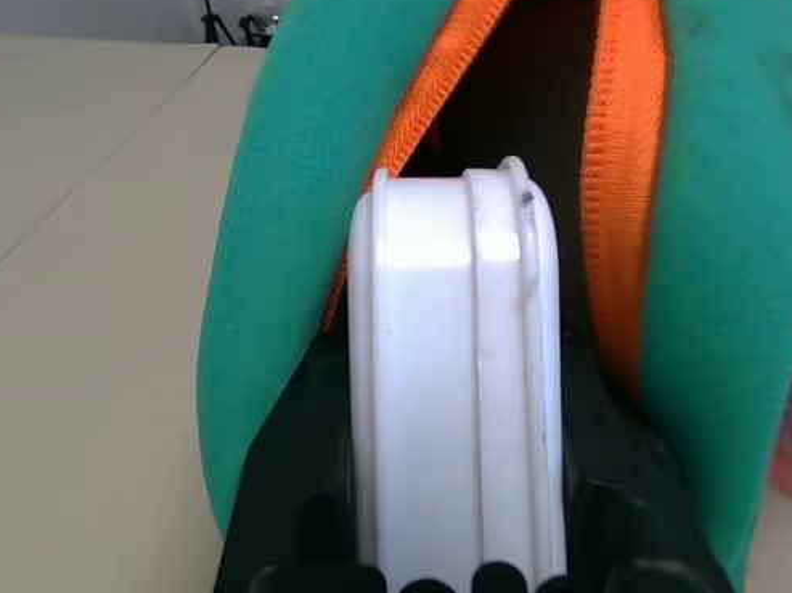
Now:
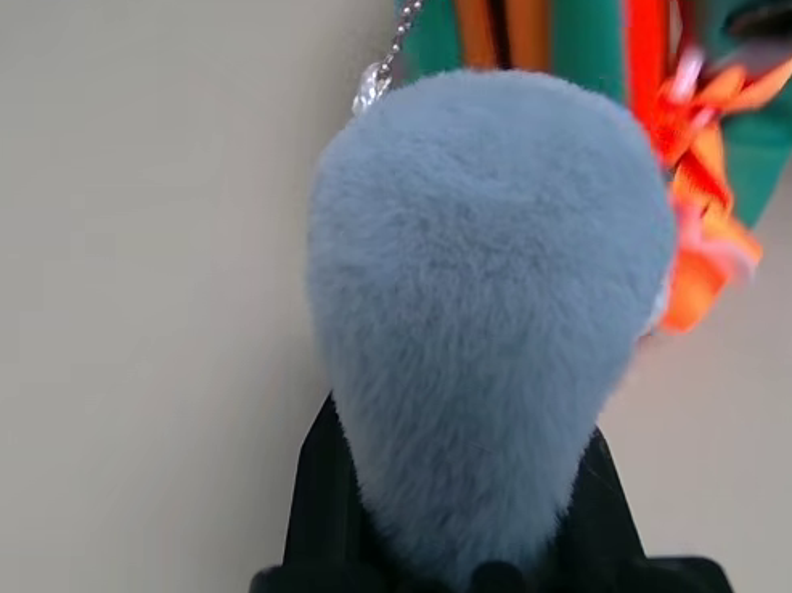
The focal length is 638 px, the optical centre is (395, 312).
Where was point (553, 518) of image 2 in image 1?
moved
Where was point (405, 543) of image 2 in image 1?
moved
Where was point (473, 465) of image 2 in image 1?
moved
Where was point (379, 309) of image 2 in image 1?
moved
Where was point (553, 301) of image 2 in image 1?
out of view
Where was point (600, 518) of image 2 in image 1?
on the gripper
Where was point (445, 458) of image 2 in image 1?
moved
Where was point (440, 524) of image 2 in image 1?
moved
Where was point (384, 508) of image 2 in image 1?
moved
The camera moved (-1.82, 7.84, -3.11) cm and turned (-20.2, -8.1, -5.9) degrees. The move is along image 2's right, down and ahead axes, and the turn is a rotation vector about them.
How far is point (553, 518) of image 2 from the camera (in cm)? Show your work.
Match in image 1: it moved, so can't triangulate
Depth by eye ≈ 8.0 cm
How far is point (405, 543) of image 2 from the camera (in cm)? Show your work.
Match in image 1: it moved, so can't triangulate
Depth by eye ≈ 8.2 cm
